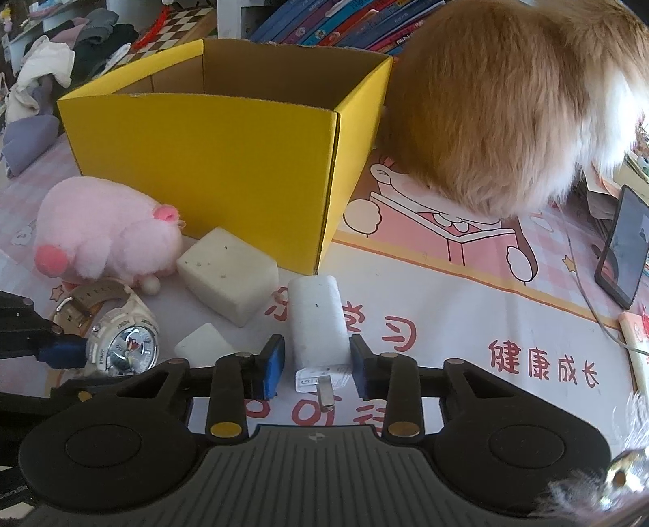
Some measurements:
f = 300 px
Query: distance the cream block near (227, 271) and the white wristwatch near (121, 345)
Result: 2.9 in.
Query: please estimate depth for the tablecloth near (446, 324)
Result: 7.7 in.
Query: Find the depth of the small white cube charger.
Result: 5.7 in.
Query: Which is further into the scene, the orange-and-white cat or the white wristwatch?
Result: The orange-and-white cat.
Query: In this picture, how far from the camera is the cream block?
Result: 6.8 in.
Query: Depth comparison between the open yellow cardboard box and the white plug adapter: which is farther?
Result: The open yellow cardboard box.
